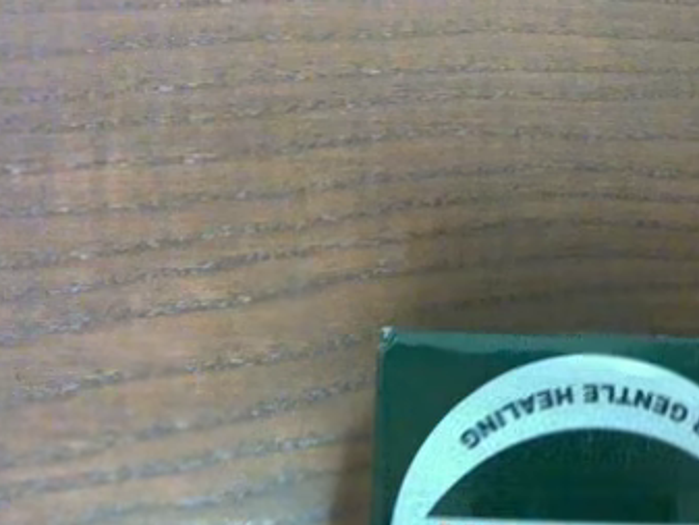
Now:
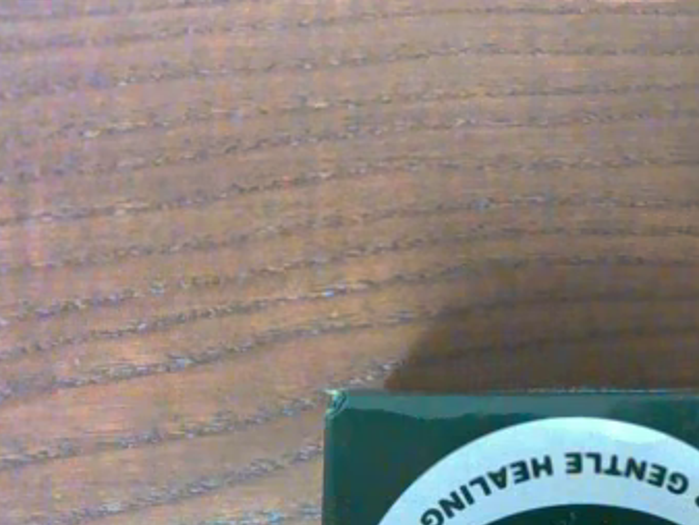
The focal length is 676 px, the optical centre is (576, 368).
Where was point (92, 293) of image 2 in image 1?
[164, 234]
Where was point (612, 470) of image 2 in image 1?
[623, 399]
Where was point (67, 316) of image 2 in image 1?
[140, 253]
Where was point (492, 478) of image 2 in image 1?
[522, 404]
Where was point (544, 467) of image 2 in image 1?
[566, 397]
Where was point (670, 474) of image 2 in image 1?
[673, 404]
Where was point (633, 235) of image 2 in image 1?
[650, 202]
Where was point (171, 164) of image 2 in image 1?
[236, 120]
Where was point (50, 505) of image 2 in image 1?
[124, 420]
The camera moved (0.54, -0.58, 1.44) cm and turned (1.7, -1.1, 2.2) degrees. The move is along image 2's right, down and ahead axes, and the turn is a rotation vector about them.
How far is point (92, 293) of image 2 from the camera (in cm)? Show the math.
Match in image 1: (164, 234)
Lens distortion: small
With the camera's turn undone = (164, 234) rotated by (-1.7, 1.1, -2.2) degrees = (179, 271)
Parallax in x = 179 - 92 = 87 px
Pixels from centre = 179 - 576 = -397 px
Depth = (focal length · move right - pixels from centre · move ahead) / parallax = (676 · 0.54 - (-397) · 1.44) / 87 = (365.04 - (-571.68)) / 87 = 936.72 / 87 = 10.8 cm
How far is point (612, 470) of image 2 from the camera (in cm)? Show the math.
Match in image 1: (623, 399)
Lens distortion: small
With the camera's turn undone = (623, 399) rotated by (-1.7, 1.1, -2.2) degrees = (638, 417)
Parallax in y = 417 - 470 = -53 px
Pixels from centre = 417 - 368 = 49 px
Depth = (focal length · move down - pixels from centre · move ahead) / parallax = (676 · (-0.58) - 49 · 1.44) / (-53) = (-392.08 - 70.56) / (-53) = -462.64 / (-53) = 8.7 cm
